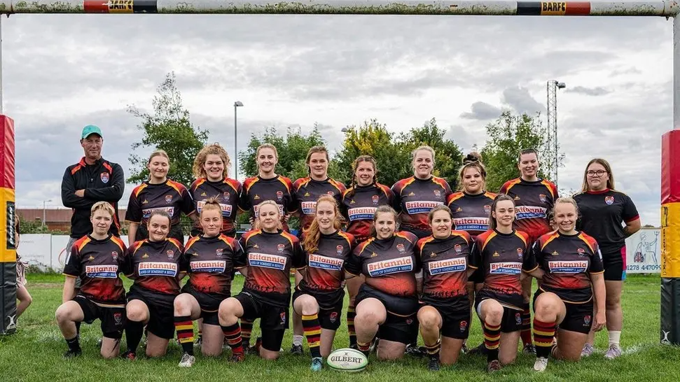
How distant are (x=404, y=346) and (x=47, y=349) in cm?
351

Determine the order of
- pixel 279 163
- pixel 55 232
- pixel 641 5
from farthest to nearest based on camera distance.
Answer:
1. pixel 279 163
2. pixel 55 232
3. pixel 641 5

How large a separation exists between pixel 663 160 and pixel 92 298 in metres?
5.81

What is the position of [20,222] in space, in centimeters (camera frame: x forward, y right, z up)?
(2119, -1102, -108)

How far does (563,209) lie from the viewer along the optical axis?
5.43 m

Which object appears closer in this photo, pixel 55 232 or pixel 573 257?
pixel 573 257

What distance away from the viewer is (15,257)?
22.3 feet

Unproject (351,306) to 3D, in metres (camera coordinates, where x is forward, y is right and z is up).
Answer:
(6.00, 0.12, -1.13)

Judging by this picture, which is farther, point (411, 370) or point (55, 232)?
point (55, 232)

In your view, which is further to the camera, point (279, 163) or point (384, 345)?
point (279, 163)

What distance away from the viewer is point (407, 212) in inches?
242

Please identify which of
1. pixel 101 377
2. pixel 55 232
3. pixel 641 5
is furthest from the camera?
pixel 55 232

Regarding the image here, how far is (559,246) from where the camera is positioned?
5.43m

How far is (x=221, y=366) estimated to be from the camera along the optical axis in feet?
17.1

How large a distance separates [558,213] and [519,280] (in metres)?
0.70

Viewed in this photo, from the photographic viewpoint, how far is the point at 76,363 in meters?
5.40

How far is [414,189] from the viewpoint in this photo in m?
6.16

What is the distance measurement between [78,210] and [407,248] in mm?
3482

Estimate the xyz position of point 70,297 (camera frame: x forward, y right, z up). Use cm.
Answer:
(571, -251, -99)

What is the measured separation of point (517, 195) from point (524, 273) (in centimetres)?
86

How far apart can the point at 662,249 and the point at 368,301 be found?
128 inches

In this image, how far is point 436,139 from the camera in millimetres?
37688

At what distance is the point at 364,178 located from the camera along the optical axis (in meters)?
6.17
